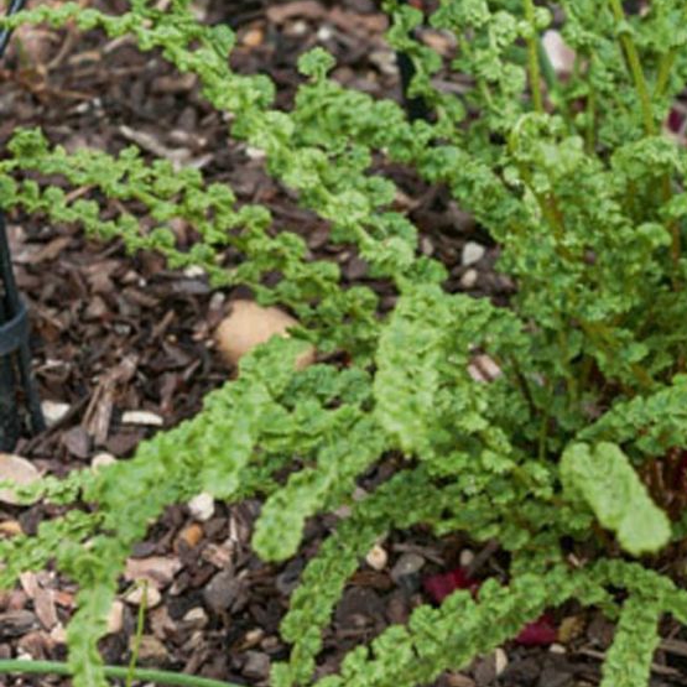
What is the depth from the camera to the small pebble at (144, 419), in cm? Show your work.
Opposite edges: (120, 417), (163, 420)
Actual span across the view ≈ 2.0 cm
Span in pixels = √((163 − 120)² + (420 − 417)²) = 43 px
Focal length ≈ 3610 px
Depth = focal length × actual span ÷ span in pixels = 3610 × 2.0 ÷ 43 = 167.9 cm
